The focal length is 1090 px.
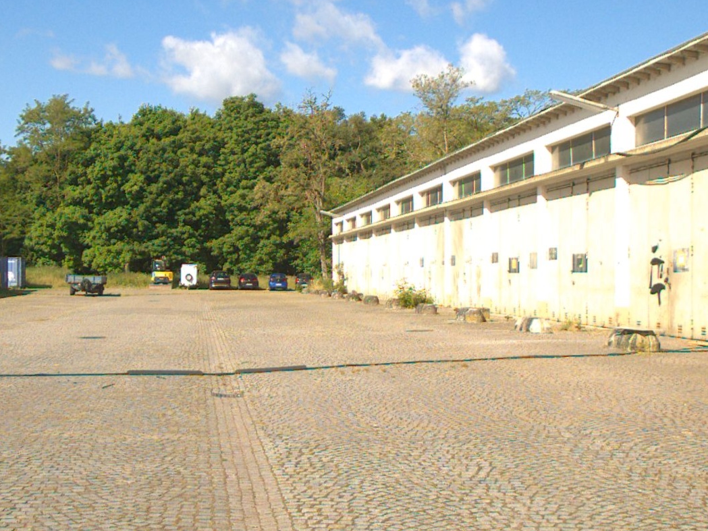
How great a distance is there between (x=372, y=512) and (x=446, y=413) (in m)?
4.90

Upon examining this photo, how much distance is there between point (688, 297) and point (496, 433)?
14051 millimetres

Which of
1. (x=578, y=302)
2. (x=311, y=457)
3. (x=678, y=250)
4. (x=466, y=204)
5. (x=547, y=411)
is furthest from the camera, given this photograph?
(x=466, y=204)

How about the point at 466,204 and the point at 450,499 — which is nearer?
the point at 450,499

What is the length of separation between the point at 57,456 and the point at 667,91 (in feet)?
59.5

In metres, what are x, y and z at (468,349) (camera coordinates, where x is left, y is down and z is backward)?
(-2.08, 1.47, -20.12)

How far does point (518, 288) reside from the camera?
35047mm

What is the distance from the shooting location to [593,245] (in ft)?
93.4

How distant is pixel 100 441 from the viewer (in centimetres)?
1013

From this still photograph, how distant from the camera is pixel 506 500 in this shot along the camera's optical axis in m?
7.46

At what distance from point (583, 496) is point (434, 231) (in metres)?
39.5

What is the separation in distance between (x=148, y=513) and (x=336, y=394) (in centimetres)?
717

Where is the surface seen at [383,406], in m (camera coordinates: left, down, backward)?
(-0.34, 1.56, -12.72)

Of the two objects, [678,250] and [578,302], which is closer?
[678,250]

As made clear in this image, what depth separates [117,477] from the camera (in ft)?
27.1

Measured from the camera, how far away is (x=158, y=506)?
726 cm

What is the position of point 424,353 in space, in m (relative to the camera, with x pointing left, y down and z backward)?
(-1.27, 1.50, -19.71)

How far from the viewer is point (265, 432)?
1088cm

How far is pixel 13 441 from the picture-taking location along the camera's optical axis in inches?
387

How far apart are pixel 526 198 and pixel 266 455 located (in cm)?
2561

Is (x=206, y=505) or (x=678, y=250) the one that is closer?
(x=206, y=505)

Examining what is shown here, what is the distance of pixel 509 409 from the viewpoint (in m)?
12.1

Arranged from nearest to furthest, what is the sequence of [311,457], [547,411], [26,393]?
[311,457] < [547,411] < [26,393]
